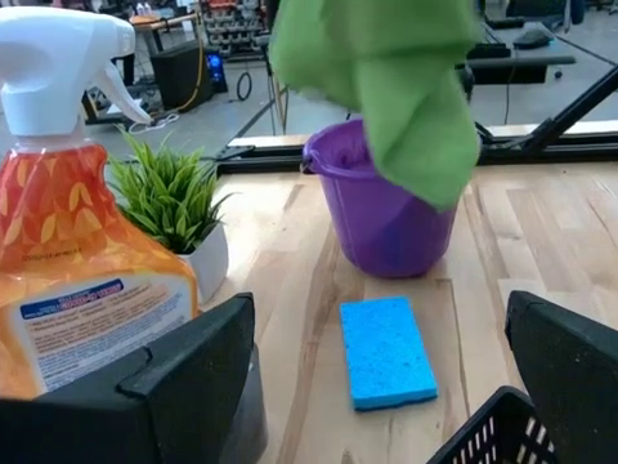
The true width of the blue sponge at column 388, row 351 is 0.062m.
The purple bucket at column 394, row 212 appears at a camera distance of 0.360m.
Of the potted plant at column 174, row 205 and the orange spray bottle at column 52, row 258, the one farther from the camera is the potted plant.
